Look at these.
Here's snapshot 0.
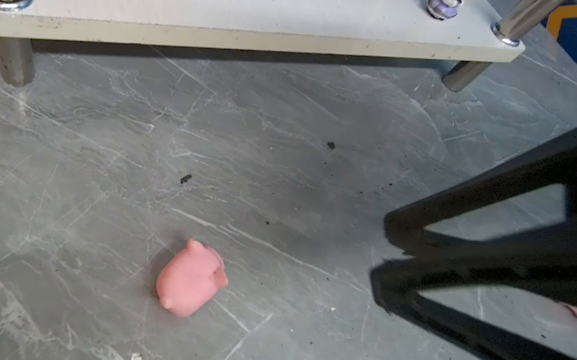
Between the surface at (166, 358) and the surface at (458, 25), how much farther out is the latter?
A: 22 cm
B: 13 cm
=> A
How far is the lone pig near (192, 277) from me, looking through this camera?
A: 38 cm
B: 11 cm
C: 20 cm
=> C
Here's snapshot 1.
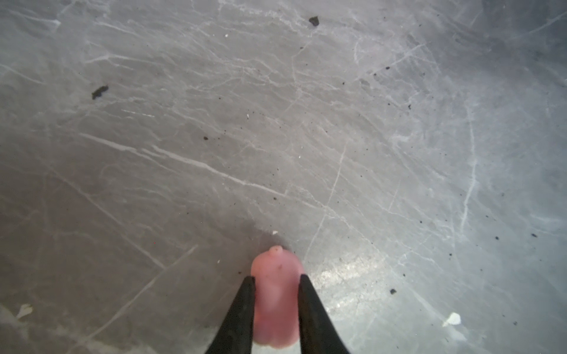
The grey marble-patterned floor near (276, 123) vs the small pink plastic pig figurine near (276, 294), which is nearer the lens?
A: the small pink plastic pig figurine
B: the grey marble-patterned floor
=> A
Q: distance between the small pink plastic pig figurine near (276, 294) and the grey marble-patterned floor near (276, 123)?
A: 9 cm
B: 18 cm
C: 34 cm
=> A
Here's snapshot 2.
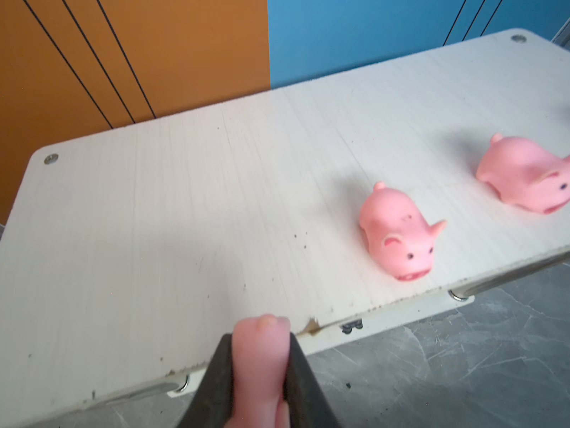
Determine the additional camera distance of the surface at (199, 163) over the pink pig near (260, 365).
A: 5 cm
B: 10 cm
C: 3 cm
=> B
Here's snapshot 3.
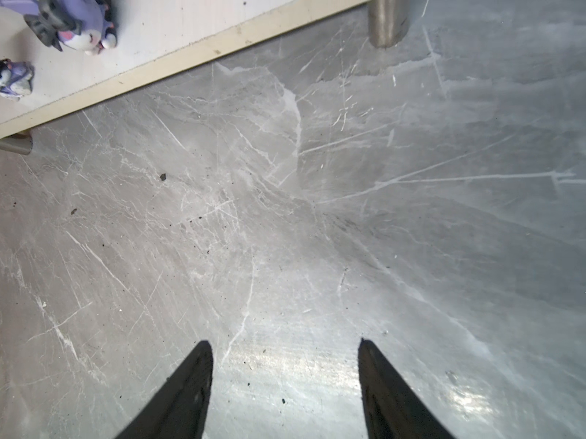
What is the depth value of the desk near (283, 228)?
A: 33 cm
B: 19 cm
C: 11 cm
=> B
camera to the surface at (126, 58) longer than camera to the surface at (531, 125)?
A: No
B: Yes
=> B
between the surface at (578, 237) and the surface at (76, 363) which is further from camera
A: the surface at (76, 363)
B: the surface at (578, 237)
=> A
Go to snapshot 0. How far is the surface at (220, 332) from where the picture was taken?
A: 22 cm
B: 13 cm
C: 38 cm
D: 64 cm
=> A
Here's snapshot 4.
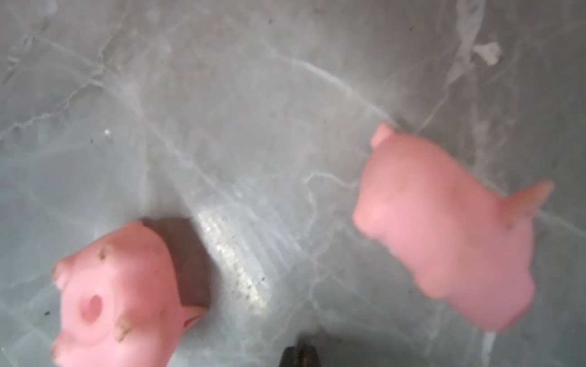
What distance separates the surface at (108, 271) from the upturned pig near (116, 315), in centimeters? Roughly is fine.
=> 1 cm
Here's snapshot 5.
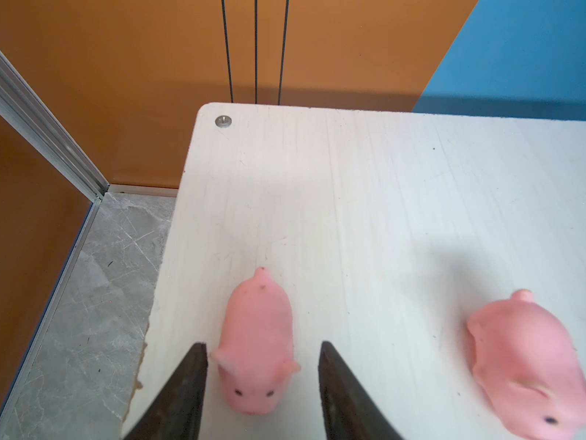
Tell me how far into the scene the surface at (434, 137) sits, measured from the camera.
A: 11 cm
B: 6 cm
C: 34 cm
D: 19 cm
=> D
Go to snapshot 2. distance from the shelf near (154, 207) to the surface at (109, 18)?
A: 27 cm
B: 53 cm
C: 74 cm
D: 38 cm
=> A
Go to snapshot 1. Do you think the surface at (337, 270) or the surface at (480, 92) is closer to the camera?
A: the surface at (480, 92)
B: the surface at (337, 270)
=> B
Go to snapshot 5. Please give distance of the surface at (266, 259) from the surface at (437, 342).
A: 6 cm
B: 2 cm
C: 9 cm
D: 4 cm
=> C
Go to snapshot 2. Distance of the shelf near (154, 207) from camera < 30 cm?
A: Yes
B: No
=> A
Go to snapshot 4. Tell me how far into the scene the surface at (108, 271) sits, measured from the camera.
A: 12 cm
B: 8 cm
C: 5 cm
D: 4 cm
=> B
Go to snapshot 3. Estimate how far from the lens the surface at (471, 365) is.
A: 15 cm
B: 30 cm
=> A
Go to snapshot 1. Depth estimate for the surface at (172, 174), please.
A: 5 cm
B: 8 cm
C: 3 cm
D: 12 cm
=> D
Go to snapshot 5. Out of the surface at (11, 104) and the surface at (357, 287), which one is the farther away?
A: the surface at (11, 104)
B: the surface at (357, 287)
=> A
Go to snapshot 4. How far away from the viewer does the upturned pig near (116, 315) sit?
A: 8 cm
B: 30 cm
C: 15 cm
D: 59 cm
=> A
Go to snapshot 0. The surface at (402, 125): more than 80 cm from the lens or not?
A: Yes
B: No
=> B
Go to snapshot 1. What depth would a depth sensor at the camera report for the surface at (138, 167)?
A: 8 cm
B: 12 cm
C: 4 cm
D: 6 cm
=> B
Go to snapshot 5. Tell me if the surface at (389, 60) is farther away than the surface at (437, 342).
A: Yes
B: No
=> A
